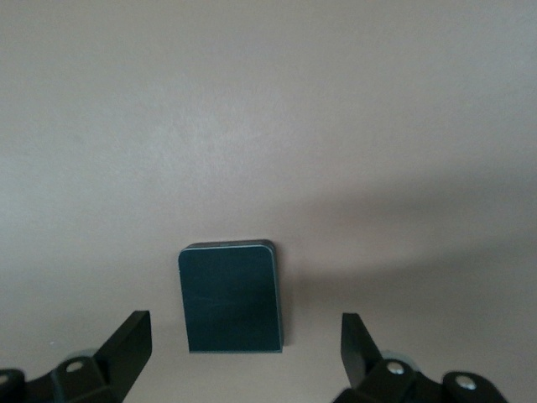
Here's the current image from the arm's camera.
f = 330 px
### Check the distance from my fingertips to the flat black phone at (231, 296).
A: 3 centimeters
B: 4 centimeters
C: 5 centimeters
D: 7 centimeters
D

